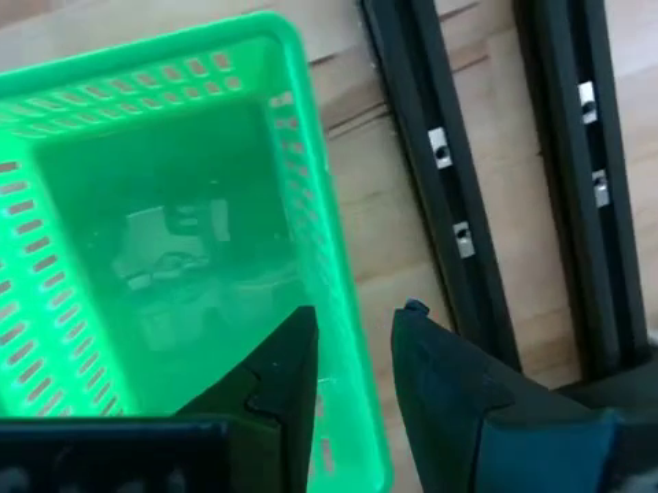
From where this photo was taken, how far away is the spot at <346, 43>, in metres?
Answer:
0.165 metres
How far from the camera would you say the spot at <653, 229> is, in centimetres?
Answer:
20.0 centimetres
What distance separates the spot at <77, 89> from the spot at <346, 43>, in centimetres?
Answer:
9.6 centimetres
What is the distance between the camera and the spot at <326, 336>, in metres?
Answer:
0.185 metres
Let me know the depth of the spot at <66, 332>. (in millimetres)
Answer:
163 millimetres
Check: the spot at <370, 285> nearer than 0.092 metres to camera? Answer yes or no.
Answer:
No
